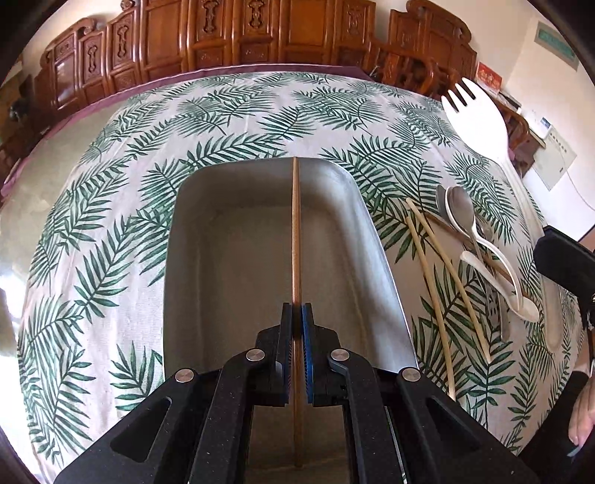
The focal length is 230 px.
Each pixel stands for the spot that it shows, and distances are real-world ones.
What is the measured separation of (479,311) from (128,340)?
31.3 cm

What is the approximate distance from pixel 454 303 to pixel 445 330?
3.1 cm

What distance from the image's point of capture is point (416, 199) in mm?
233

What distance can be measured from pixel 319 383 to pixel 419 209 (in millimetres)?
223

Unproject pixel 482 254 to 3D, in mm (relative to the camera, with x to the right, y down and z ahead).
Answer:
(208, 1, 195)

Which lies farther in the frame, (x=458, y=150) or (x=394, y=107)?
(x=394, y=107)

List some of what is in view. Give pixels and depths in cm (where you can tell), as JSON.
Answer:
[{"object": "metal tray", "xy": [372, 231], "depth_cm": 13.3}, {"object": "brown wooden chopstick", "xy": [296, 231]}, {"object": "white plastic spoon", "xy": [526, 309]}, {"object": "leaf-print tablecloth", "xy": [111, 223], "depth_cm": 17.9}]

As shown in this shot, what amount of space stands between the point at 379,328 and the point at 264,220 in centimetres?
12.4

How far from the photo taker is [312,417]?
122 millimetres

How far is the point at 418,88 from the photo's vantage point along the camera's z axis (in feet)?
1.89

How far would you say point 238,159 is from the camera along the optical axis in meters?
0.23

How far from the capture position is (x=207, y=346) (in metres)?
0.14

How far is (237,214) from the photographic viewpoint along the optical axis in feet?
0.63

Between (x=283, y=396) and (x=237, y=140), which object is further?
(x=237, y=140)

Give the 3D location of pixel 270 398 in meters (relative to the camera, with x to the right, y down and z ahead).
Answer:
(-0.009, 0.049, 0.065)

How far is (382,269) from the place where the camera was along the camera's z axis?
0.12 metres

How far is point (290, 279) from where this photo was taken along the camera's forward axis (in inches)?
6.63

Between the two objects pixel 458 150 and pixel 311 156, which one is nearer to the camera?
pixel 311 156
